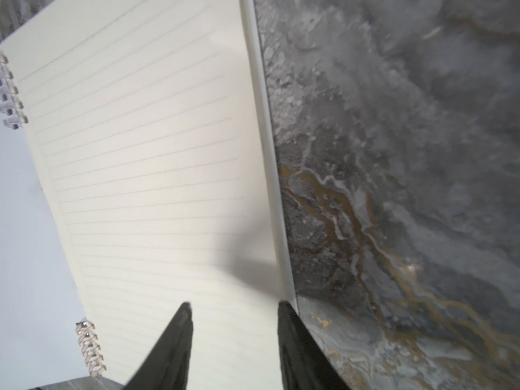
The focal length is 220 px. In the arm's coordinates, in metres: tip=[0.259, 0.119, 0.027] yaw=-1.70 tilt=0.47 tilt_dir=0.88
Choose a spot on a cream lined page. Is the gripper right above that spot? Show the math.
Cream lined page: at (143, 152)
Where the gripper would land: (255, 284)
Gap right in the image: about -0.067 m
Gap up in the image: about 0.064 m
Image right, in the arm's axes = (cos(yaw), sin(yaw)) = (cos(-1.70), sin(-1.70)) = (-0.129, -0.992)
Image up, in the arm's axes = (-sin(yaw), cos(yaw)) = (0.992, -0.129)
Move = gap right * image right + gap up * image up = -0.067 * (-0.129, -0.992) + 0.064 * (0.992, -0.129) = (0.072, 0.058) m
New position = tip + move = (0.259, 0.119) + (0.072, 0.058) = (0.331, 0.177) m
Distance to move = sqrt(0.072^2 + 0.058^2) = 0.092 m
Lined up (within 0.02 m)? 0.092 >= 0.02, so no
